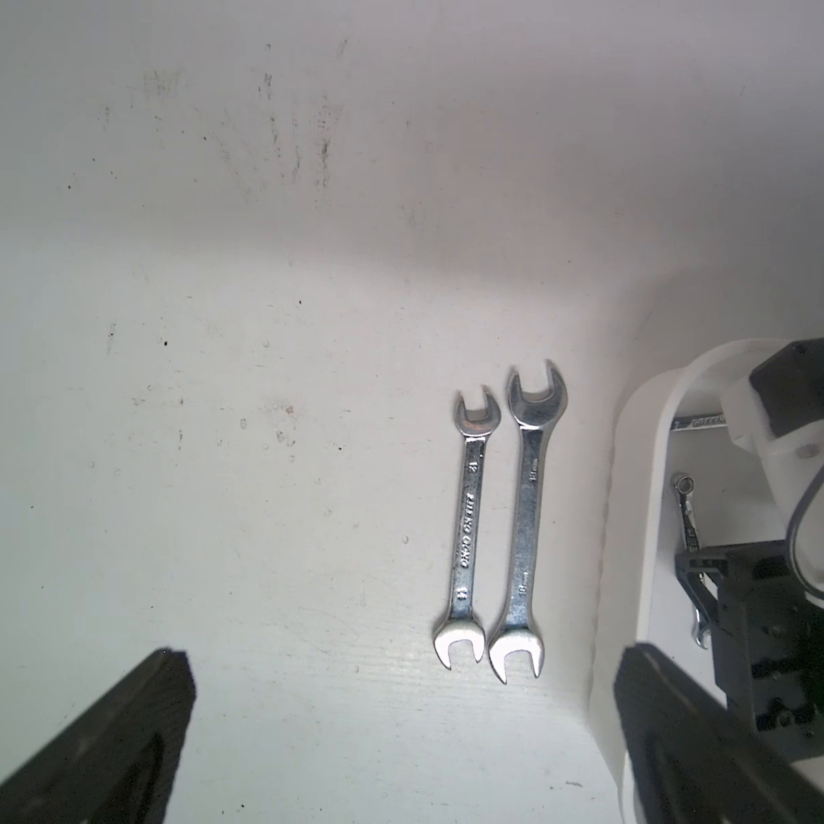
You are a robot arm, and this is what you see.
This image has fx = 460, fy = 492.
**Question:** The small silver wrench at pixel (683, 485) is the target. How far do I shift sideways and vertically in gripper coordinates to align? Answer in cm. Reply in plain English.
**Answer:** To center the small silver wrench at pixel (683, 485) on the tool axis, the gripper moves 16.4cm to the right and 7.6cm down.

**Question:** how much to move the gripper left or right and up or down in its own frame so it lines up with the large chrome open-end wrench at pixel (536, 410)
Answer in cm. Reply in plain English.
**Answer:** The sideways and vertical offset from the gripper's axis to the large chrome open-end wrench at pixel (536, 410) is 7.5cm to the right and 3.7cm down.

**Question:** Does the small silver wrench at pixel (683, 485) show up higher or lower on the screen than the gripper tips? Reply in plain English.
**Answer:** In the photo, the small silver wrench at pixel (683, 485) appears higher than the gripper tips.

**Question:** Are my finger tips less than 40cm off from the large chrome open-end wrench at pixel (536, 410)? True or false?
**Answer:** true

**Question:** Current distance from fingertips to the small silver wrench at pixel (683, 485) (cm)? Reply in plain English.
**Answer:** The straight-line distance between the gripper tips and the small silver wrench at pixel (683, 485) is 24.4cm.

